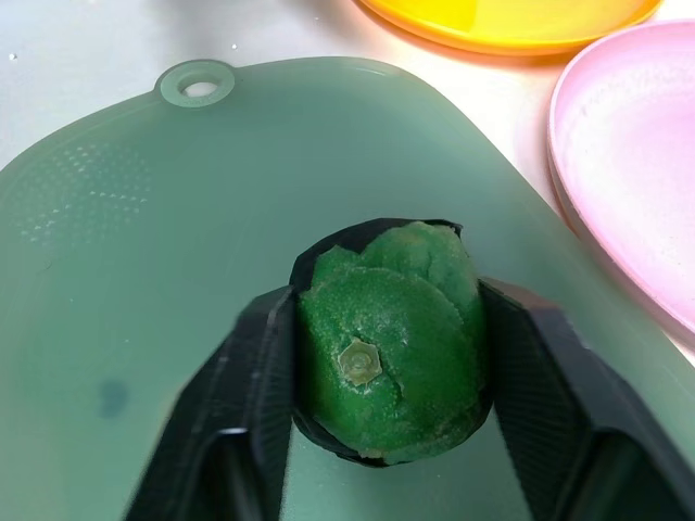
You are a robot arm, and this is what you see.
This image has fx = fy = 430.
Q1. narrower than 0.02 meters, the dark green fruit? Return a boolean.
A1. False

